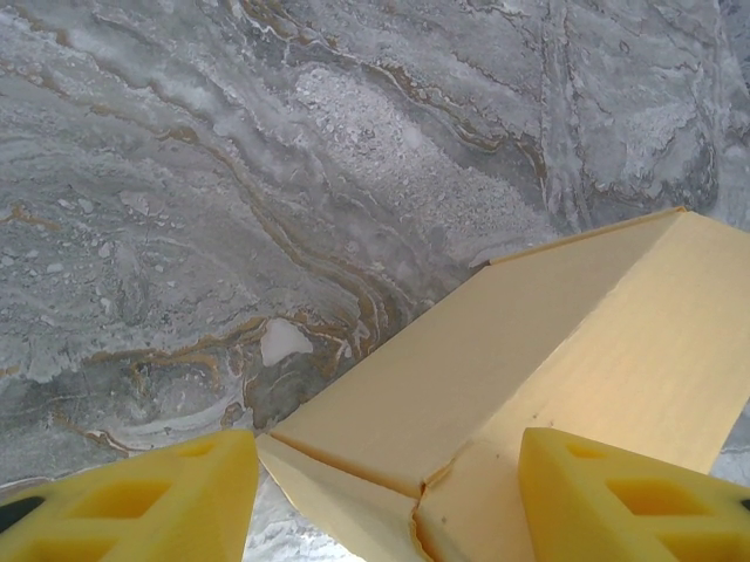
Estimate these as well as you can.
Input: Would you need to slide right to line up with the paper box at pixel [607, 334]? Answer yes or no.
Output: yes
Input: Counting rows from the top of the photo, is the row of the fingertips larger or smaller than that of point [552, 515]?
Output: smaller
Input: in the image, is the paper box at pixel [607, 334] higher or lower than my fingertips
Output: higher
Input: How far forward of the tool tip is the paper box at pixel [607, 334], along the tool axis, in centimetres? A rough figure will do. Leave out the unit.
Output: 4
